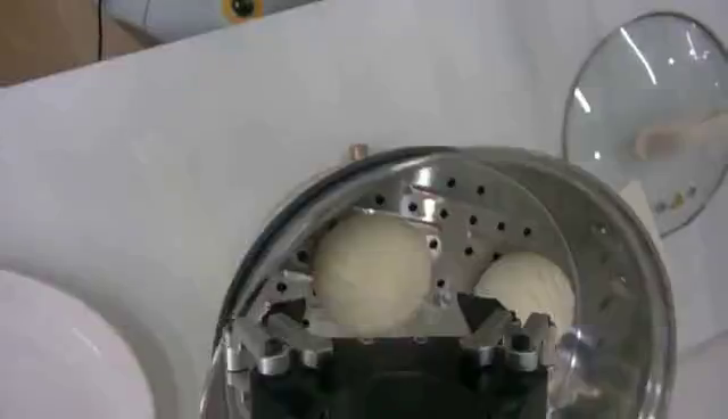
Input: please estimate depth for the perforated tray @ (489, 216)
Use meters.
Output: Around 0.275 m.
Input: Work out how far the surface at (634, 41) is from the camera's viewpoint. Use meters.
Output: Around 0.472 m.
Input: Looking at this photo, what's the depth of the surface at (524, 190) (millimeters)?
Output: Around 280 mm.
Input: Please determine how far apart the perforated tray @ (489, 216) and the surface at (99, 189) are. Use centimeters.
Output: Around 34.4 cm.
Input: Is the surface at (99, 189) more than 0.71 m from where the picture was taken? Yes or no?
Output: No.
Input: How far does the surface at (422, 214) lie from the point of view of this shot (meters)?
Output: Around 0.260 m.
